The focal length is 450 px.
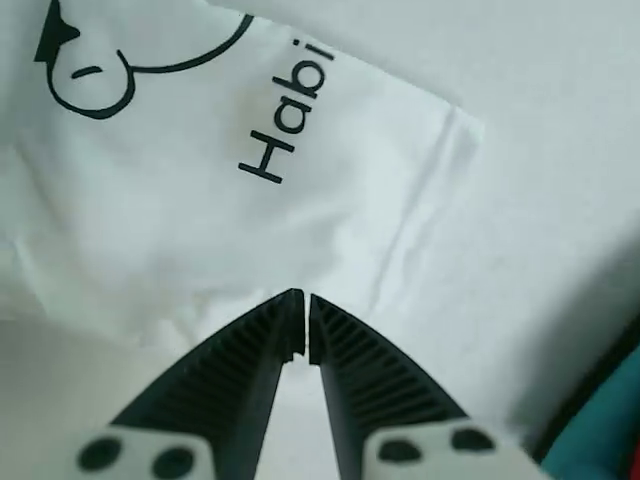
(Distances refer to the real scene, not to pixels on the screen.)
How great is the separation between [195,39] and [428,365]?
18.1cm

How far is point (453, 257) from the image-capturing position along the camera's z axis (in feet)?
0.703

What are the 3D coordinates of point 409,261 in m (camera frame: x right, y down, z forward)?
(0.038, 0.010, 0.213)

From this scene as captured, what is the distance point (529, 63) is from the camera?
0.680ft

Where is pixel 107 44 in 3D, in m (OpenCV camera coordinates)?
(-0.092, -0.081, 0.187)

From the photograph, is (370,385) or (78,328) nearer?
(370,385)

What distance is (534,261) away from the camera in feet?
0.716

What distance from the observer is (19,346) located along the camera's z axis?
199 millimetres

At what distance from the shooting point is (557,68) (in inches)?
8.21

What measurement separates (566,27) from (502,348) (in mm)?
153

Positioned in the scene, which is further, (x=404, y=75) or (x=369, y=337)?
(x=404, y=75)

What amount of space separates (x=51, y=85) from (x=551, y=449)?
27.1 cm

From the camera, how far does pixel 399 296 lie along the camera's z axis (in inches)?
8.42

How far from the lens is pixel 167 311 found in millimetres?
204

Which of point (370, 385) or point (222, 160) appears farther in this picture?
point (222, 160)

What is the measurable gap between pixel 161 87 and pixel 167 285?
8.5 cm

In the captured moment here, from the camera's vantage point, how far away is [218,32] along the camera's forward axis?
19.2 centimetres

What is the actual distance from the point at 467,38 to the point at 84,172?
177 mm

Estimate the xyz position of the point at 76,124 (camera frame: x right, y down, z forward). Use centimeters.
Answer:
(-10.5, -4.8, 18.9)

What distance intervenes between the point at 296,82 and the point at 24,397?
0.186m

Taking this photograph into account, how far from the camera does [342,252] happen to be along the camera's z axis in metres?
0.209
